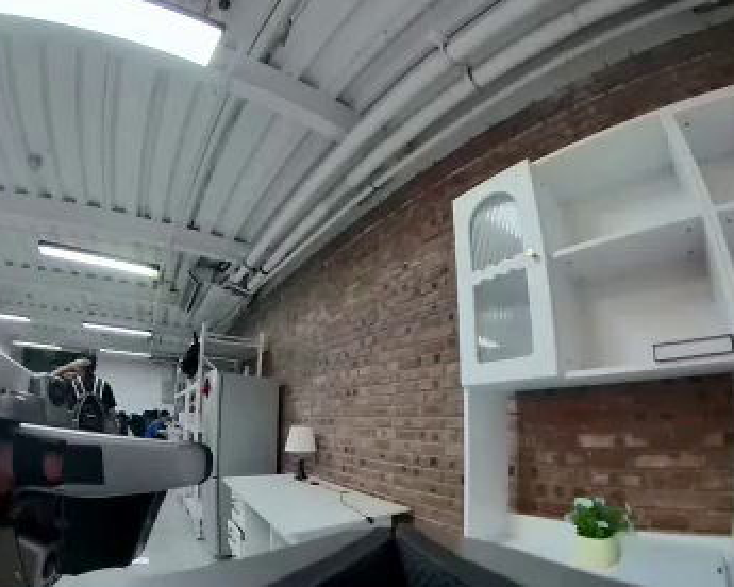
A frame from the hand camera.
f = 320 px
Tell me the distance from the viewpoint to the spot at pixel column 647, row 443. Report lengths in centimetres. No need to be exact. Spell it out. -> Sixty-five centimetres.
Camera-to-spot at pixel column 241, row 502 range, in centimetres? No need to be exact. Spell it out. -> One hundred fifty-five centimetres.
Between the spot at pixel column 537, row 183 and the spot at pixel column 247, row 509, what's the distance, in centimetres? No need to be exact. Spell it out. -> Two hundred one centimetres.
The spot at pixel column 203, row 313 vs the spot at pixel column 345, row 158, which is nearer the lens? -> The spot at pixel column 345, row 158.
